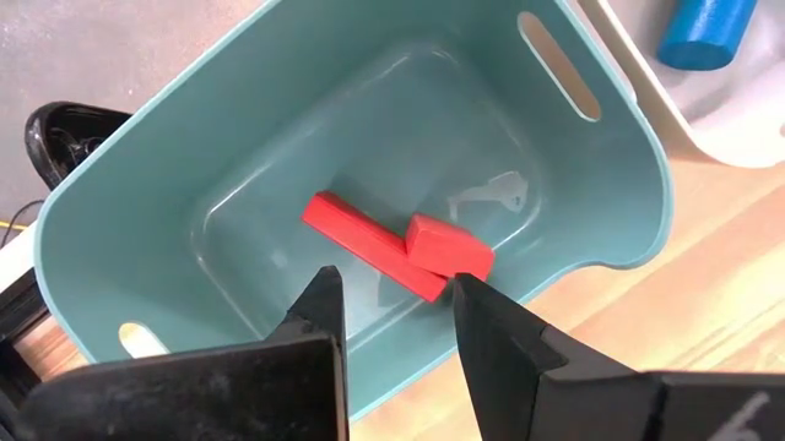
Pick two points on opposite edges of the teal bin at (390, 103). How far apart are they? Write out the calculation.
True span ≈ 20.8 cm
Edges: (73, 339), (598, 55)
Span in the image = sqrt((598 - 73)^2 + (339 - 55)^2) = 597 px
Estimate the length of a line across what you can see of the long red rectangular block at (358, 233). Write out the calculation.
True span ≈ 7.2 cm
Edges: (310, 202), (443, 289)
Span in the image = sqrt((443 - 310)^2 + (289 - 202)^2) = 159 px
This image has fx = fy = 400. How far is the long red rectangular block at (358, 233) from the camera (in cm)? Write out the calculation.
Distance from the camera = focal length * true span / span in the image = 400 * 7.2 / 159 = 18.1 cm
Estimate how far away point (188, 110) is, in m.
0.149
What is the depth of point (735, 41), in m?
0.171
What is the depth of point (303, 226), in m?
0.211
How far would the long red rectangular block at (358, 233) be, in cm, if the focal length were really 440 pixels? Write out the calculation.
Distance from the camera = focal length * true span / span in the image = 440 * 7.2 / 159 = 19.9 cm
